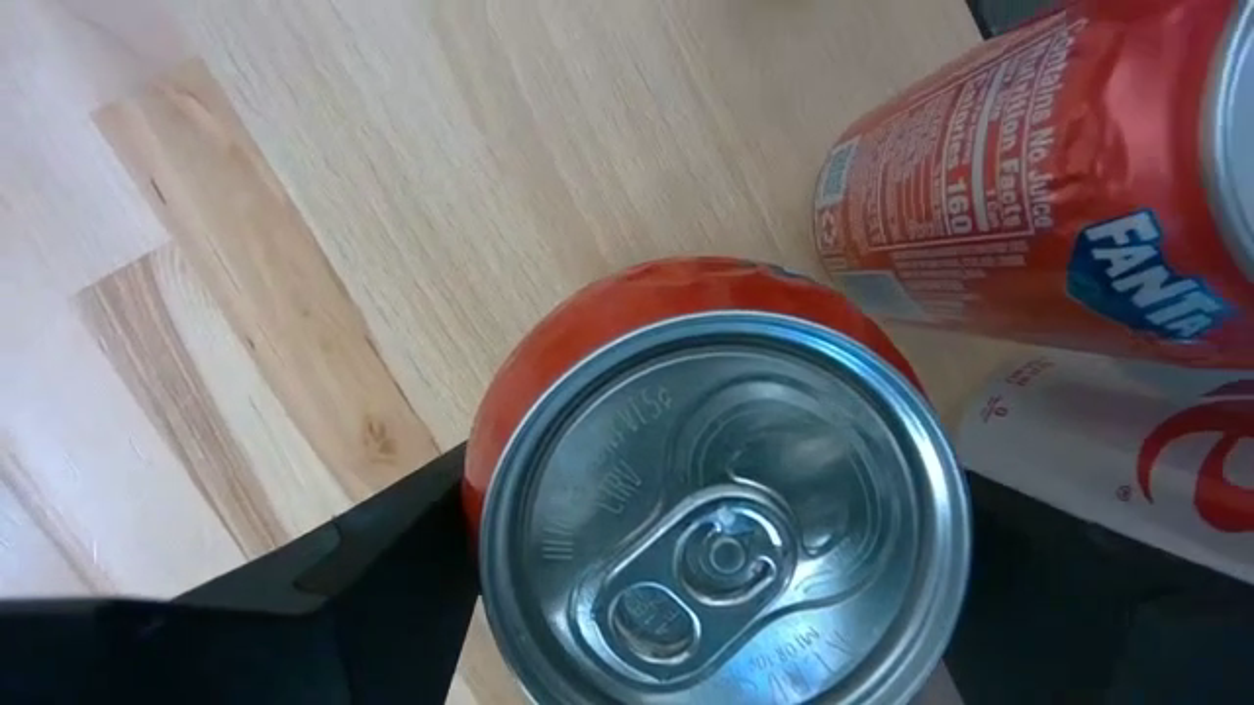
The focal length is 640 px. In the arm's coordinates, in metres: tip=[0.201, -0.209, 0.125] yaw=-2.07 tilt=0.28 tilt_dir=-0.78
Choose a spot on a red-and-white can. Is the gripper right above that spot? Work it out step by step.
Red-and-white can: pixel (1176, 451)
Where the gripper would land: (691, 469)
Error right in the image: about 0.095 m
Error up in the image: about -0.001 m
Image right, in the arm's axes = (cos(yaw), sin(yaw)) = (cos(-2.07), sin(-2.07)) = (-0.479, -0.878)
Image up, in the arm's axes = (-sin(yaw), cos(yaw)) = (0.878, -0.479)
Move = error right * image right + error up * image up = 0.095 * (-0.479, -0.878) + (-0.001) * (0.878, -0.479) = (-0.046, -0.083) m
Goal = tip + move = (0.201, -0.209) + (-0.046, -0.083) = (0.155, -0.292) m
Distance to move = sqrt((-0.046)^2 + (-0.083)^2) = 0.095 m
Lined up (within 0.02 m)? 0.095 >= 0.02, so no
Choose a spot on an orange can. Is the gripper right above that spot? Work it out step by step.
Orange can: pixel (716, 519)
Where the gripper would land: (691, 469)
Error right in the image: about -0.002 m
Error up in the image: about 0.002 m
Image right, in the arm's axes = (cos(yaw), sin(yaw)) = (cos(-2.07), sin(-2.07)) = (-0.479, -0.878)
Image up, in the arm's axes = (-sin(yaw), cos(yaw)) = (0.878, -0.479)
Move = error right * image right + error up * image up = -0.002 * (-0.479, -0.878) + 0.002 * (0.878, -0.479) = (0.003, 0.001) m
Goal = tip + move = (0.201, -0.209) + (0.003, 0.001) = (0.204, -0.208) m
Distance to move = sqrt(0.003^2 + 0.001^2) = 0.003 m
Lined up (within 0.02 m)? 0.003 < 0.02, so yes
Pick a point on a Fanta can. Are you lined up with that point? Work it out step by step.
Fanta can: pixel (1061, 196)
Where the gripper would land: (691, 469)
Error right in the image: about 0.045 m
Error up in the image: about 0.042 m
Image right, in the arm's axes = (cos(yaw), sin(yaw)) = (cos(-2.07), sin(-2.07)) = (-0.479, -0.878)
Image up, in the arm's axes = (-sin(yaw), cos(yaw)) = (0.878, -0.479)
Move = error right * image right + error up * image up = 0.045 * (-0.479, -0.878) + 0.042 * (0.878, -0.479) = (0.015, -0.060) m
Goal = tip + move = (0.201, -0.209) + (0.015, -0.060) = (0.216, -0.269) m
Distance to move = sqrt(0.015^2 + (-0.060)^2) = 0.062 m
Lined up (within 0.02 m)? 0.062 >= 0.02, so no
